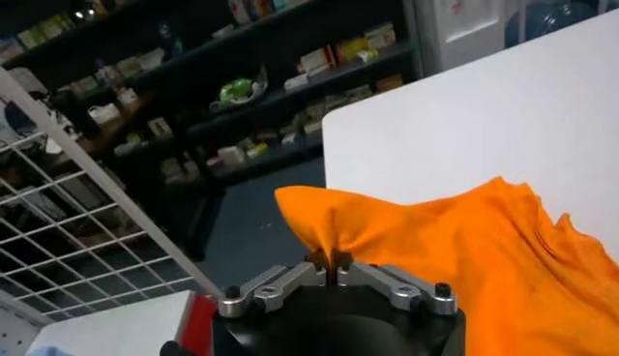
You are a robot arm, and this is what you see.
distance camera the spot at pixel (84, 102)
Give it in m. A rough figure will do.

1.78 meters.

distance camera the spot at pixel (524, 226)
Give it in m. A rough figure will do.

0.29 meters.

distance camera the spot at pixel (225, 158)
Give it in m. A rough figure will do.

2.03 meters.

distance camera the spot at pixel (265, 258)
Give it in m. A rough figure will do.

1.60 meters.

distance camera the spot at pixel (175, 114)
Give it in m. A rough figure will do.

1.88 meters.

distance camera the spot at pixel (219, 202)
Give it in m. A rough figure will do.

2.11 meters.

